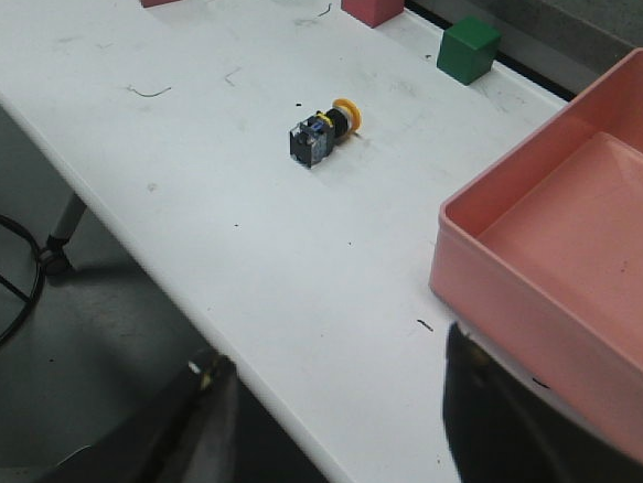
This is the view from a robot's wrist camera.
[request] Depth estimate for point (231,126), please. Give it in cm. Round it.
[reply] 59 cm
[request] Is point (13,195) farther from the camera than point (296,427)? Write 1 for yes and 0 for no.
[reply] 1
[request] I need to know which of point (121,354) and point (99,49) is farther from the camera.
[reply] point (121,354)
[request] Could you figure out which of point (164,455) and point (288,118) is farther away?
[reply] point (288,118)
